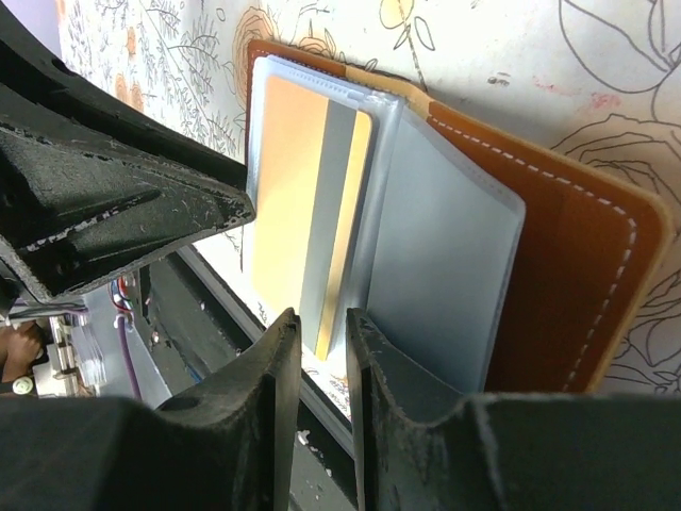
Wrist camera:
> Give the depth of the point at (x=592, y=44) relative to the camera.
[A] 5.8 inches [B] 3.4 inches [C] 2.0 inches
B
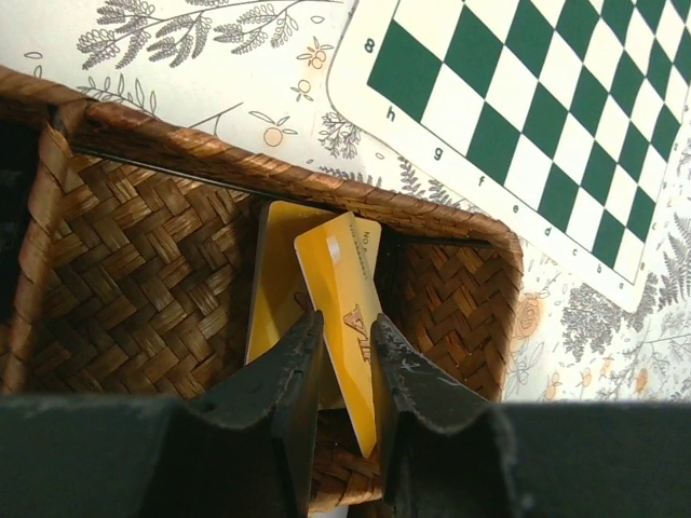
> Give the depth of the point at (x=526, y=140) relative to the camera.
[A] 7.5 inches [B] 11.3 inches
B
